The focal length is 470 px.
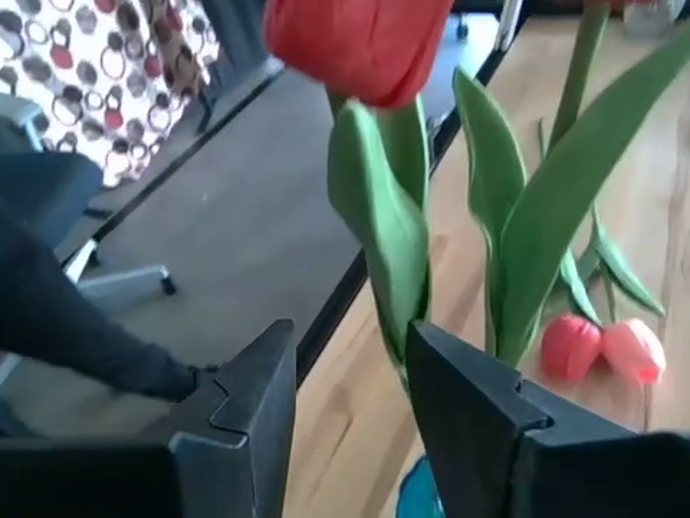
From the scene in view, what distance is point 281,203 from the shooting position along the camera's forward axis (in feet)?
5.99

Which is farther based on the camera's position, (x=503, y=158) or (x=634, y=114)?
(x=503, y=158)

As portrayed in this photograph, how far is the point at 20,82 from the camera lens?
167.2 centimetres

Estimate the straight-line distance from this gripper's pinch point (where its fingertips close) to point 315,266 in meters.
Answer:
1.47

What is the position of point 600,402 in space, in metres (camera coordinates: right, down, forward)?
(0.172, 0.097, 0.325)

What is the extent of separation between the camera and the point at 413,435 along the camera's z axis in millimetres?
327

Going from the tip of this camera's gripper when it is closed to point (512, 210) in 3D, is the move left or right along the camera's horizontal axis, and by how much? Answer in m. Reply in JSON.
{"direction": "right", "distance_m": 0.038}

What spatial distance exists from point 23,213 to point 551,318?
4.052ft

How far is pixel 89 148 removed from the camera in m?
1.96

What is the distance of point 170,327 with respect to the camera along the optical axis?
149.0 centimetres

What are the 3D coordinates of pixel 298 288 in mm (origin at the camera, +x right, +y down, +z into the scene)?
(-154, 96, 1521)

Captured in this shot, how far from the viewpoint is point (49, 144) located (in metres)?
1.81

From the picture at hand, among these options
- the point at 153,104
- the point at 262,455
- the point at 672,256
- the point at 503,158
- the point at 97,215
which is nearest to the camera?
the point at 262,455

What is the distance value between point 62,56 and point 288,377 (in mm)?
2186

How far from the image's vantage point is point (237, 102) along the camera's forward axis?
7.997ft

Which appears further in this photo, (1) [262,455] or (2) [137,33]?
(2) [137,33]

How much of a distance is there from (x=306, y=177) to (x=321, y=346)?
1583 mm

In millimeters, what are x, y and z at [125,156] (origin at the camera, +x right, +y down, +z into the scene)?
(-1021, -478, 2107)

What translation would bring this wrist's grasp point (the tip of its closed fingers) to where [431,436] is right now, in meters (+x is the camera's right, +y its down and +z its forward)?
(0.013, 0.015, -0.020)

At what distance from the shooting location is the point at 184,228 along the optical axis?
181.4 cm

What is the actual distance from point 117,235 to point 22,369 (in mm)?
623

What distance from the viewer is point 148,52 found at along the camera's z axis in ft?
6.77

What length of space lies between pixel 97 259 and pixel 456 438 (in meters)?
1.94

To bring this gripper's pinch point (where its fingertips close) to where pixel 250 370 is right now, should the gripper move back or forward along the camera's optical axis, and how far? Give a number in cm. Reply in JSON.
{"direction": "back", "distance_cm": 3.4}

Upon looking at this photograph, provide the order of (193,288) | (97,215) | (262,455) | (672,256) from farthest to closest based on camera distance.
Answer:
1. (97,215)
2. (193,288)
3. (672,256)
4. (262,455)

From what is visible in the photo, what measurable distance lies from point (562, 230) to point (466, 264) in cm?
31.8

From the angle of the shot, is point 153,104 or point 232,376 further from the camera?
point 153,104
